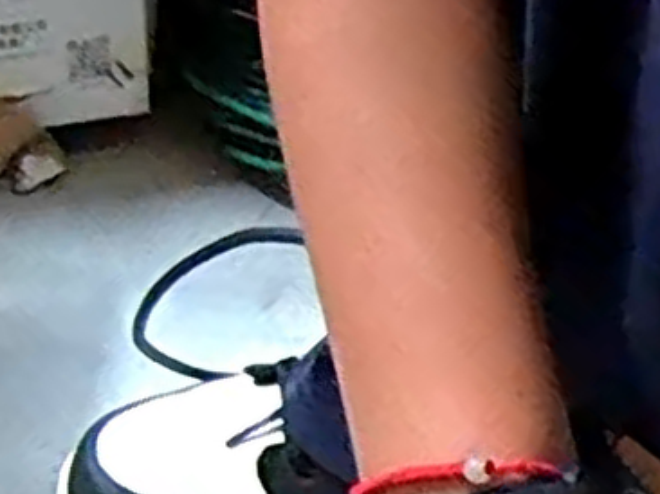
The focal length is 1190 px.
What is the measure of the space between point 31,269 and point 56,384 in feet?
0.27

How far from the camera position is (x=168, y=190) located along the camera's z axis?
0.65 metres

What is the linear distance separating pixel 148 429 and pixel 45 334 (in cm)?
13.0

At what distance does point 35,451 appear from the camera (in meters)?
0.50

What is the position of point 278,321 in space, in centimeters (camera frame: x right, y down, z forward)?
(-2.5, 3.6, 57.8)

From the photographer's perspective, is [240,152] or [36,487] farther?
[240,152]

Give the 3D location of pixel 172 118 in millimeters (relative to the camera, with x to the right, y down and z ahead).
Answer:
(-89, -72, 668)

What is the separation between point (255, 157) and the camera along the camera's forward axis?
0.67 m

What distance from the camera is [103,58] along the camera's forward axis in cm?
64.1

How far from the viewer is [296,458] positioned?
0.42m

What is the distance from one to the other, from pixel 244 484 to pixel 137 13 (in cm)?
31.4

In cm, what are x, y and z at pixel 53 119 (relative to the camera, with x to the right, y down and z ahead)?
(-15.1, -7.0, 64.6)

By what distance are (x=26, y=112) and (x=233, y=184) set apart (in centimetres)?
11.9

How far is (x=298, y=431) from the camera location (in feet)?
1.39

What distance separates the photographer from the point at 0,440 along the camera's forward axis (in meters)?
0.50

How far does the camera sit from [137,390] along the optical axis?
53.5cm

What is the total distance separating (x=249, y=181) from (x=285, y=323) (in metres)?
0.11

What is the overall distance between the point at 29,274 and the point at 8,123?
95mm

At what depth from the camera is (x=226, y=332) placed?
0.58m
